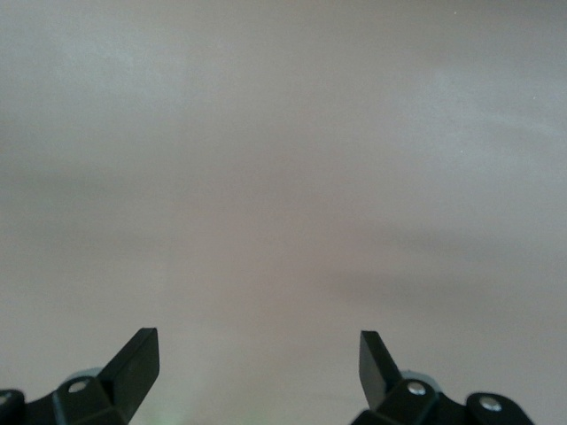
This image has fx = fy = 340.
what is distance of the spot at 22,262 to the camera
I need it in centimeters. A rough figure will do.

around 55 cm

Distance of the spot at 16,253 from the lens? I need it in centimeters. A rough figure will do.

around 55 cm

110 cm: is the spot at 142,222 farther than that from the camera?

nope

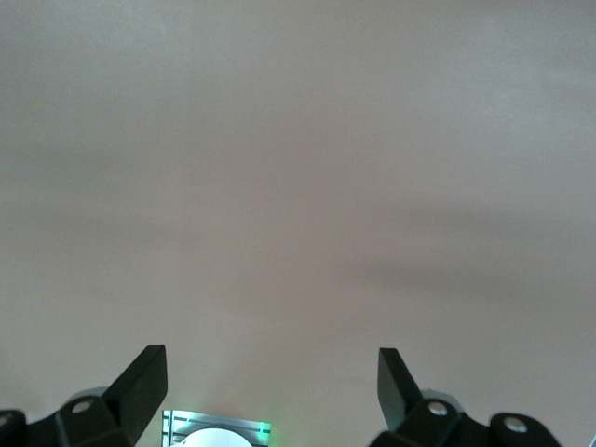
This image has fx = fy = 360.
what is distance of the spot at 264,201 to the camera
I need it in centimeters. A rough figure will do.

around 52 cm

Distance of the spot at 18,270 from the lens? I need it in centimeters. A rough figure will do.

around 56 cm

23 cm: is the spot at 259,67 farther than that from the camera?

yep

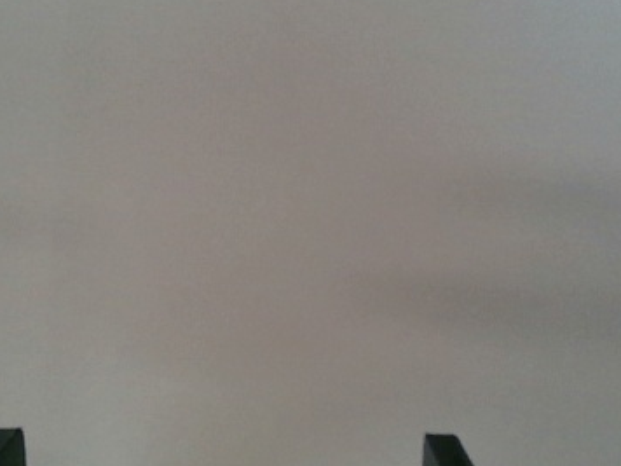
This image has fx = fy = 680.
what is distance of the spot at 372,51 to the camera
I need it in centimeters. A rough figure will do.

around 49 cm

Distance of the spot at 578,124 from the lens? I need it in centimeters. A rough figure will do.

around 51 cm

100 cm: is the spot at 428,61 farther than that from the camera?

nope

